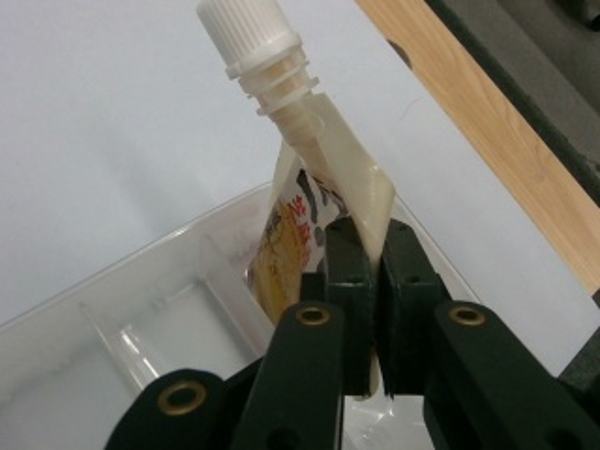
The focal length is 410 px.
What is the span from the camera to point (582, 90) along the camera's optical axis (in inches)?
50.38

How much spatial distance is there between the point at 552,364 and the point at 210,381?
26.8 cm

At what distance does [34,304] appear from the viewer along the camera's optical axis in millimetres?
204

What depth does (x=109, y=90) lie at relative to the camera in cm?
25.1

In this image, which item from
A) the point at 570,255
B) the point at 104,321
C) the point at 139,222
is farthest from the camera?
the point at 570,255

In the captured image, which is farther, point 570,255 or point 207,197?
point 570,255

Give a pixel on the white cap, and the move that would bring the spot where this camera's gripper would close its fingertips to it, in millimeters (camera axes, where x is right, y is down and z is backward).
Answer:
(246, 36), offset (-28, -45, 27)

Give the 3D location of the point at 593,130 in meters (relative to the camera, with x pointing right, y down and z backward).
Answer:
(0.938, -0.303, -1.229)

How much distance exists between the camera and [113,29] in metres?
0.266

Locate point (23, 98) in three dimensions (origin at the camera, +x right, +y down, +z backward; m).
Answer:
(-0.154, -0.071, -0.238)

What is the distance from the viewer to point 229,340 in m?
0.215

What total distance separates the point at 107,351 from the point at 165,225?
0.069 meters

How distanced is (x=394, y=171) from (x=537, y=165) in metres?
0.149

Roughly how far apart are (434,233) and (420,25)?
0.209 metres

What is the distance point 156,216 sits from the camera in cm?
23.0

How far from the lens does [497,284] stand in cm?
26.2

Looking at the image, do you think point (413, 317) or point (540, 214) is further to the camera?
point (540, 214)

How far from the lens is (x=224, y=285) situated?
0.197 meters
